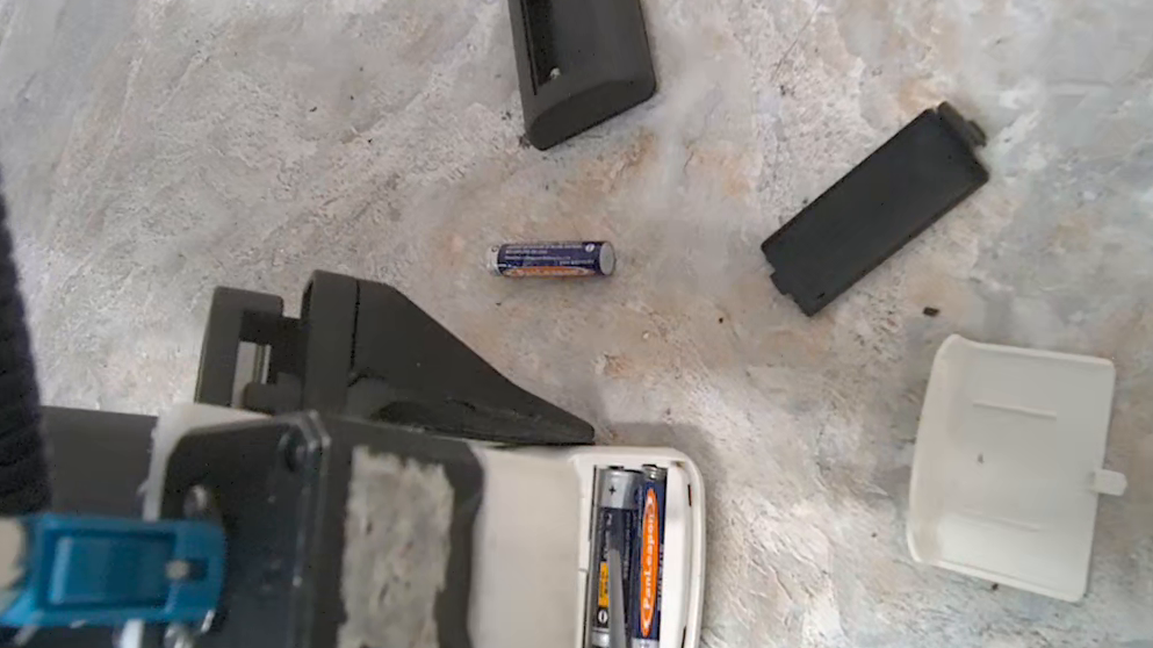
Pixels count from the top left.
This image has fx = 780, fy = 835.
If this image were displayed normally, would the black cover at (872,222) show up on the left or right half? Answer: Right
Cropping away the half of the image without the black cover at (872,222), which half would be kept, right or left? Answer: Right
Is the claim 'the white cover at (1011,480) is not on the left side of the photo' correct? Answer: Yes
